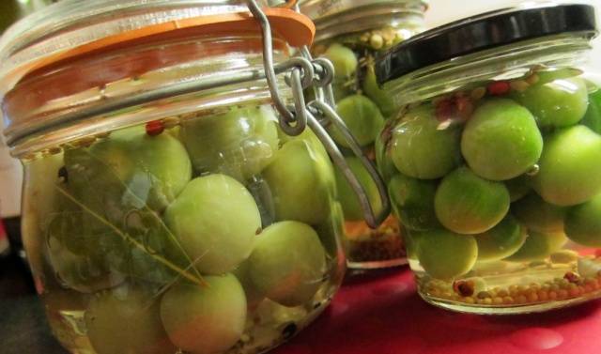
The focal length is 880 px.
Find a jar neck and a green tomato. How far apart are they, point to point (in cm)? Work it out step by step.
Jar neck: at (126, 80), depth ≈ 26.9 cm
Green tomato: at (129, 171), depth ≈ 26.3 cm
Difference across the image ≈ 2.8 cm
Depth difference = 26.9 - 26.3 = 0.6 cm
Distance = sqrt(difference across the image^2 + depth difference^2) = sqrt(2.8^2 + 0.6^2) = 2.9 cm
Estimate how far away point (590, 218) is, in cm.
26.9
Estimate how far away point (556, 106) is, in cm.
26.6
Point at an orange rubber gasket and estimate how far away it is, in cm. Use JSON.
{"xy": [196, 24], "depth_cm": 25.8}
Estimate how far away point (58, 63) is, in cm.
26.5
